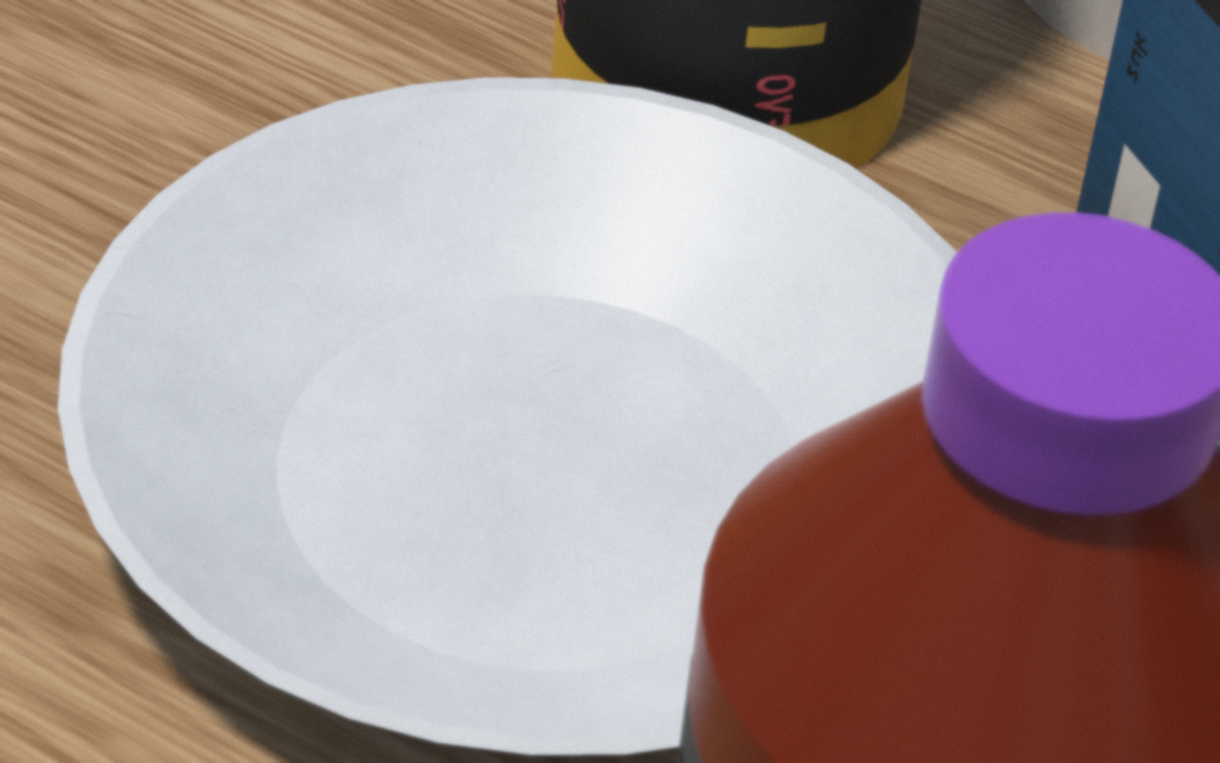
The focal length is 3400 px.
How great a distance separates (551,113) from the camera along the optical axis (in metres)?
0.551

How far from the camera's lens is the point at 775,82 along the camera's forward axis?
0.556 meters

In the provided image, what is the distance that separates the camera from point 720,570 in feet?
1.194

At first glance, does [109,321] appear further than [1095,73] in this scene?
No

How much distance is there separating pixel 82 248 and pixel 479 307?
6.6 cm

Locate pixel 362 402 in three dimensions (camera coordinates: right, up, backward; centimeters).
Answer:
(-3.8, -0.3, -52.4)

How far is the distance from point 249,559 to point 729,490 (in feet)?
0.246

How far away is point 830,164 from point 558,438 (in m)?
0.065

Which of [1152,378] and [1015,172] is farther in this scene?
[1015,172]

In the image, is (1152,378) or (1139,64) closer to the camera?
(1152,378)

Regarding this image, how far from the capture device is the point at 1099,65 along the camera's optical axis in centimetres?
60.5

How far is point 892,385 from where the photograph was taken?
0.522 metres

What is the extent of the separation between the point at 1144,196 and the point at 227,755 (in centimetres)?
16.5

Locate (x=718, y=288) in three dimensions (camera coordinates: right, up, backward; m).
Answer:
(0.017, 0.015, -0.542)

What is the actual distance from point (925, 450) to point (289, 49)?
0.271 metres

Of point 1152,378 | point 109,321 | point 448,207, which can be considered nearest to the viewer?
point 1152,378

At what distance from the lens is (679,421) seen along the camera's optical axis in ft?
1.725

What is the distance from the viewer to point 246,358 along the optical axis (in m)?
0.522

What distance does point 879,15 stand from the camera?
0.556 metres

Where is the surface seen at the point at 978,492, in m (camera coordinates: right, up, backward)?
(0.037, -0.011, -0.338)

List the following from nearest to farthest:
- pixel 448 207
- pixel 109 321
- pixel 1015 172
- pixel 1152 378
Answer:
pixel 1152 378
pixel 109 321
pixel 448 207
pixel 1015 172

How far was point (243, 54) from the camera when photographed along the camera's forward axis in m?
0.590

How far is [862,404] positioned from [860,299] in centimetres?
1.9
